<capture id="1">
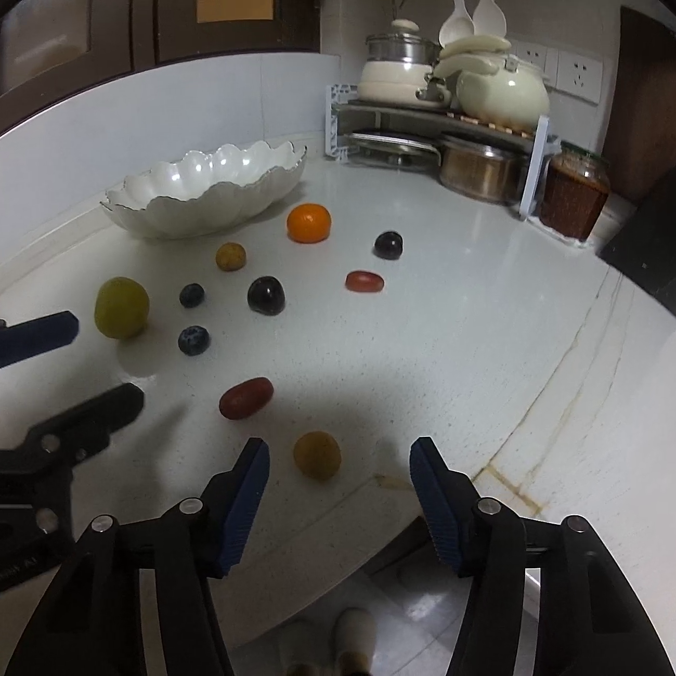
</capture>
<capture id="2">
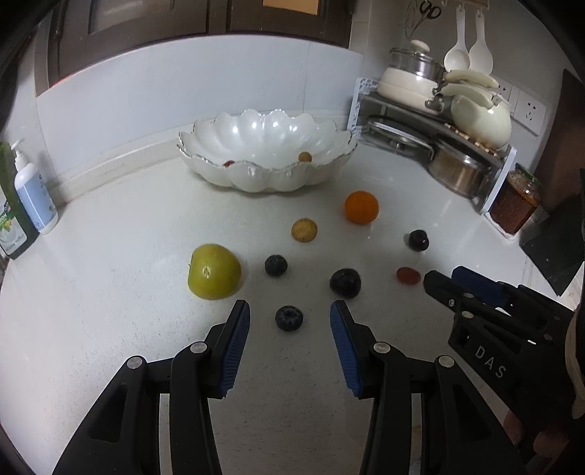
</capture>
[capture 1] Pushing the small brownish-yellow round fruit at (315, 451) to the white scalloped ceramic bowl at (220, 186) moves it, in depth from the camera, farther
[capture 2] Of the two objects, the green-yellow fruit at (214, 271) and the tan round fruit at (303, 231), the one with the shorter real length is the tan round fruit.
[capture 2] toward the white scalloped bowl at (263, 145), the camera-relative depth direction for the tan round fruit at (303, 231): farther
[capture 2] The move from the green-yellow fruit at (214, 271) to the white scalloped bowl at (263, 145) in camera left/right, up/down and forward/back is 0.005m right, 0.221m up and 0.248m forward.
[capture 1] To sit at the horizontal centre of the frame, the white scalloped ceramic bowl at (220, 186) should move right.
